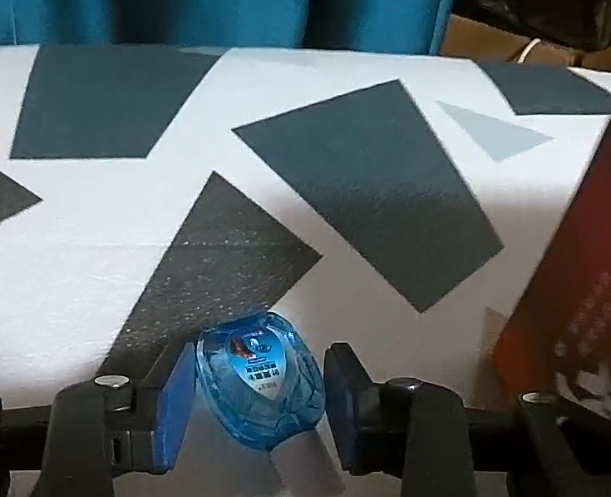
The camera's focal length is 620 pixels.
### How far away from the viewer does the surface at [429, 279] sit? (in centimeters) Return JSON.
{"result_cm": 23.4}

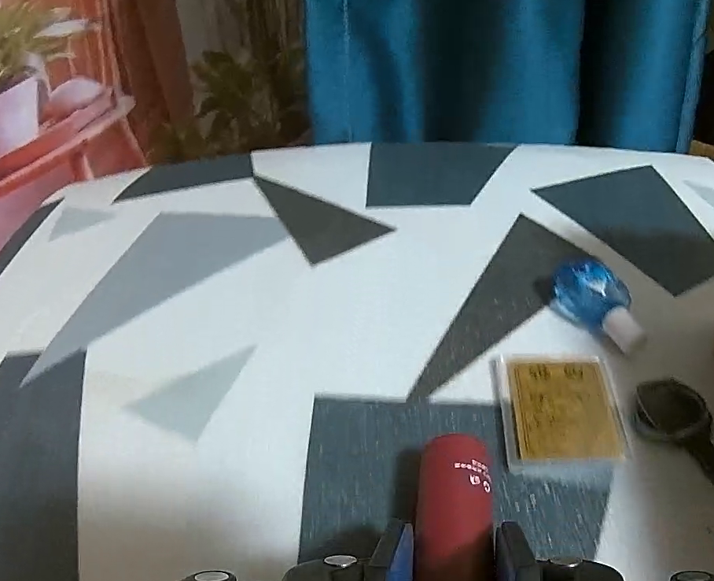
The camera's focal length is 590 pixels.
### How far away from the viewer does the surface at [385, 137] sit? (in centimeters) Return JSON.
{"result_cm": 46.5}

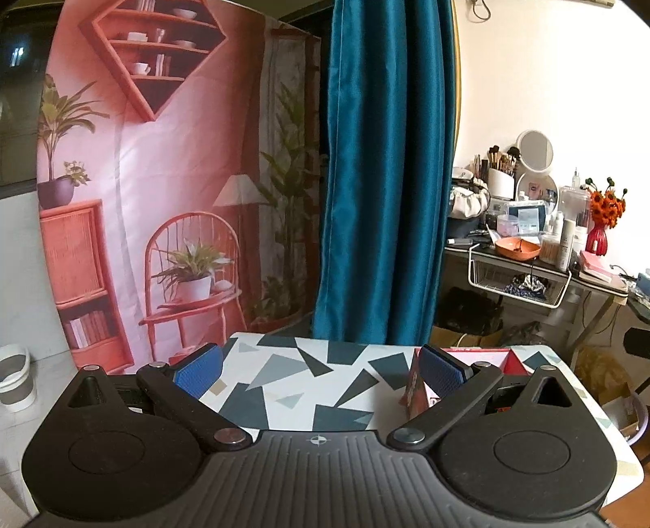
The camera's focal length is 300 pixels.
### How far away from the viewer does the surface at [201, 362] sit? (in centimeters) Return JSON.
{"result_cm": 11.2}

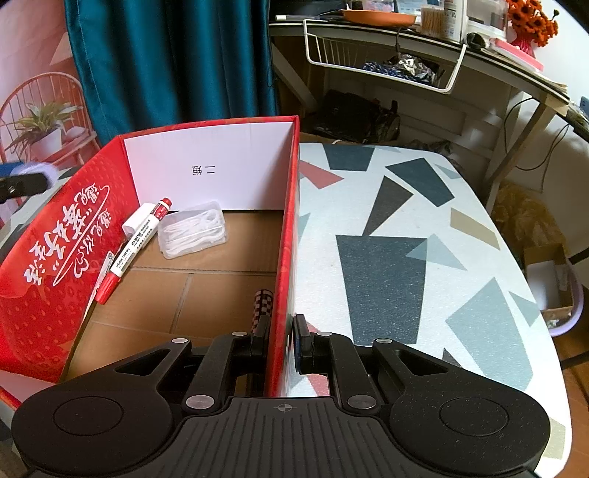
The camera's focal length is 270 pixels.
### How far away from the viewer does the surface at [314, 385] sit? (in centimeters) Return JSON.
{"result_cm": 18.9}

